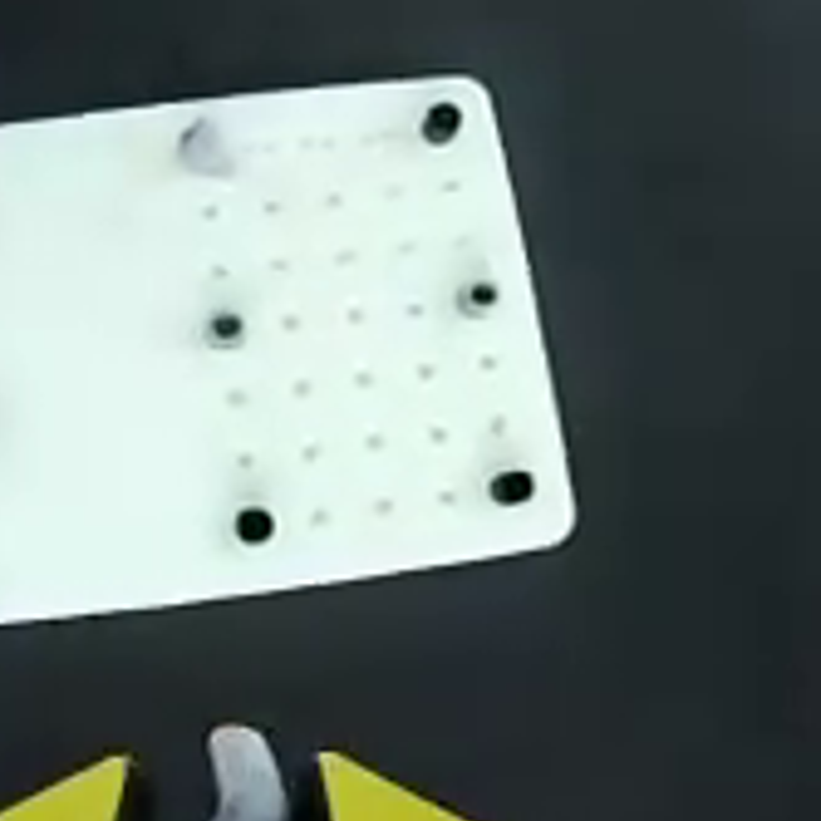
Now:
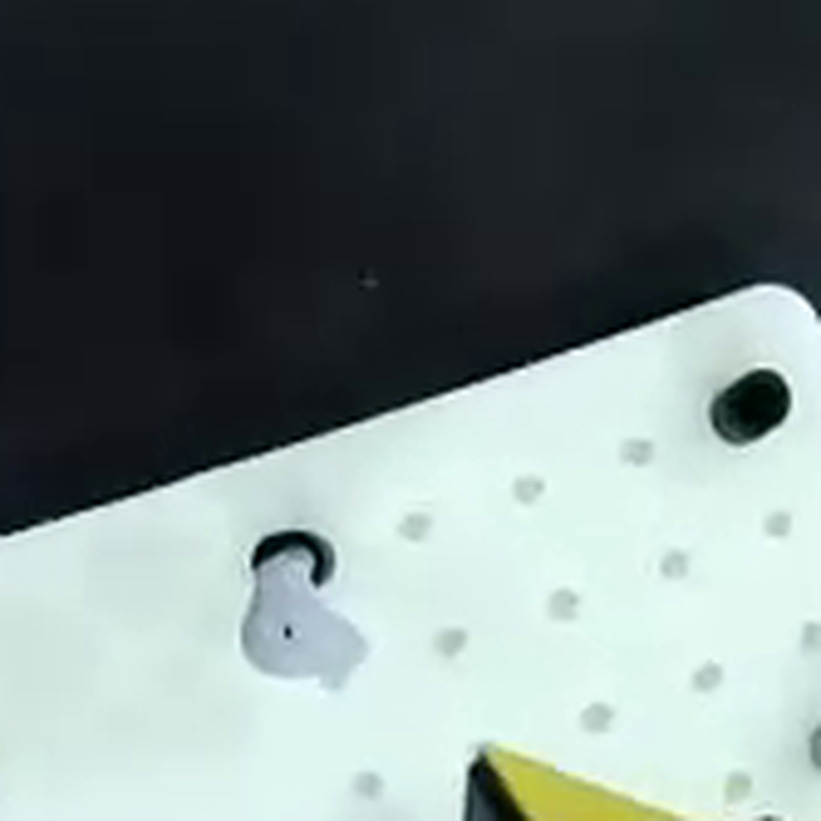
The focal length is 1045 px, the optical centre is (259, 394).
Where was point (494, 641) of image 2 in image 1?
[294, 211]
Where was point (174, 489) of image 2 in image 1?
[140, 107]
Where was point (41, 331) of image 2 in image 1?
[74, 25]
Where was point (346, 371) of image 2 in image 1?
[239, 74]
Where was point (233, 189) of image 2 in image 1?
out of view
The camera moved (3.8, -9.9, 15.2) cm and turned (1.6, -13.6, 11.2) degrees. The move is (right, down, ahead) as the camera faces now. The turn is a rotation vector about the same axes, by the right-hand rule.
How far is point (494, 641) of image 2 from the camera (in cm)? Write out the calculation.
Match in image 1: (294, 211)
Lens distortion: too large to triangulate
Depth ≈ 16.5 cm
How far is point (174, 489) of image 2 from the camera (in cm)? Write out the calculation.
Match in image 1: (140, 107)
Lens distortion: too large to triangulate
Depth ≈ 18.0 cm
